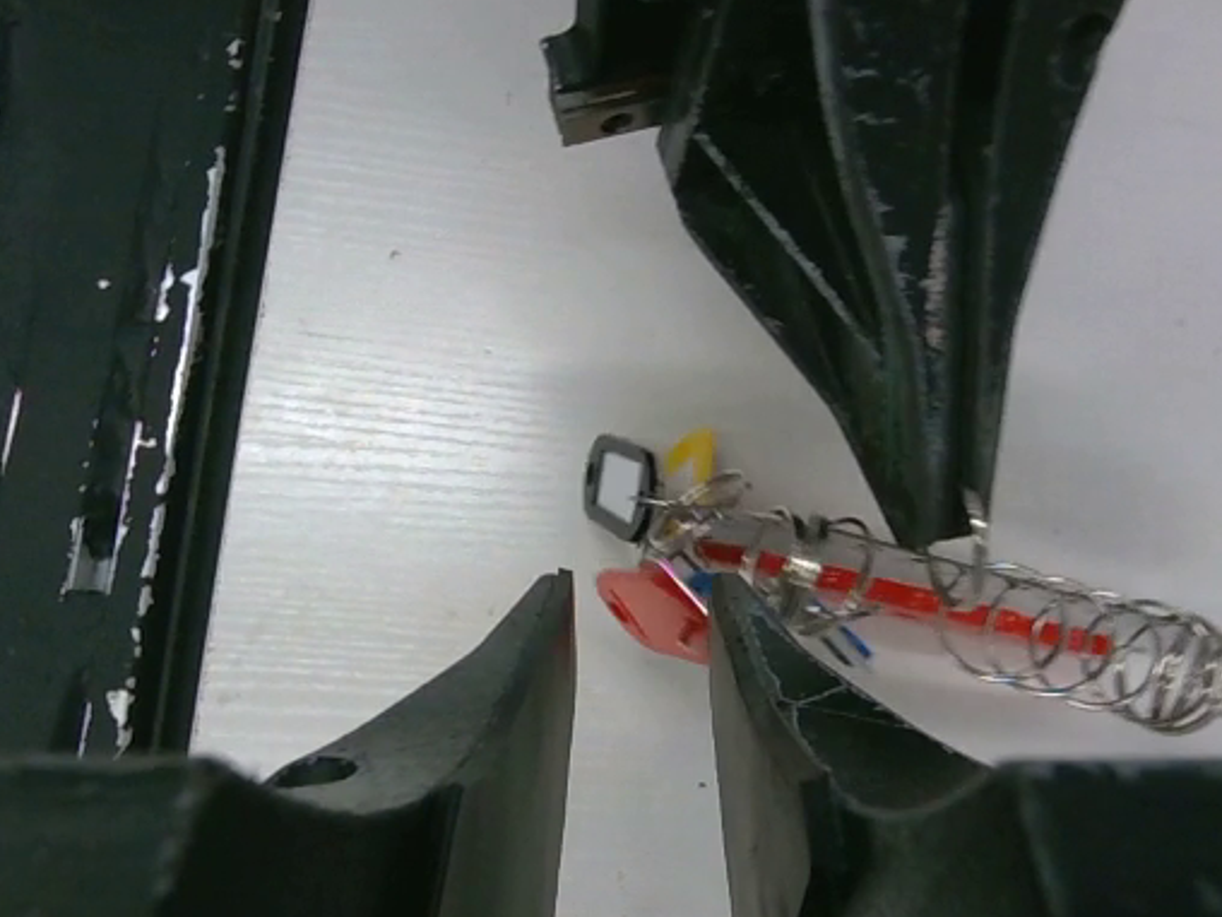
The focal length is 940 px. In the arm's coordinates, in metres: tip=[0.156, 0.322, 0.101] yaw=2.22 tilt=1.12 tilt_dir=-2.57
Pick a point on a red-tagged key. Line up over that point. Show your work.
Red-tagged key: pixel (645, 600)
Where the gripper would land: (590, 630)
Offset right in the picture ~ 0.010 m
Offset up in the picture ~ 0.005 m
Picture right, in the arm's axes = (cos(yaw), sin(yaw)) = (cos(2.22), sin(2.22)) = (-0.605, 0.797)
Picture up, in the arm's axes = (-sin(yaw), cos(yaw)) = (-0.797, -0.605)
Move = offset right * picture right + offset up * picture up = 0.010 * (-0.605, 0.797) + 0.005 * (-0.797, -0.605) = (-0.010, 0.005) m
Goal = tip + move = (0.156, 0.322) + (-0.010, 0.005) = (0.146, 0.327) m
Distance to move = sqrt((-0.010)**2 + 0.005**2) = 0.011 m
Lined up to begin with (within 0.02 m)? 0.011 < 0.02, so yes
